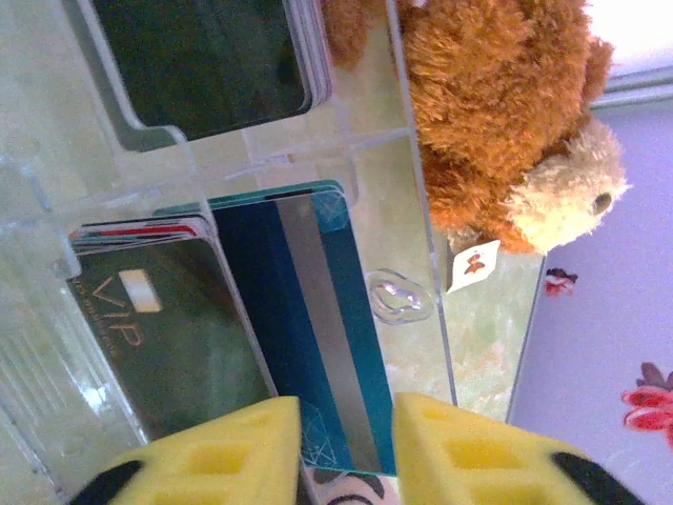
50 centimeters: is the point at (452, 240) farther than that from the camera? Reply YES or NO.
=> NO.
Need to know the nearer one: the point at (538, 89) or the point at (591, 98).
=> point at (538, 89)
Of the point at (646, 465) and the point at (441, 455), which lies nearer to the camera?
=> point at (441, 455)
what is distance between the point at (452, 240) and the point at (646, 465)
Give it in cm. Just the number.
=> 35.7
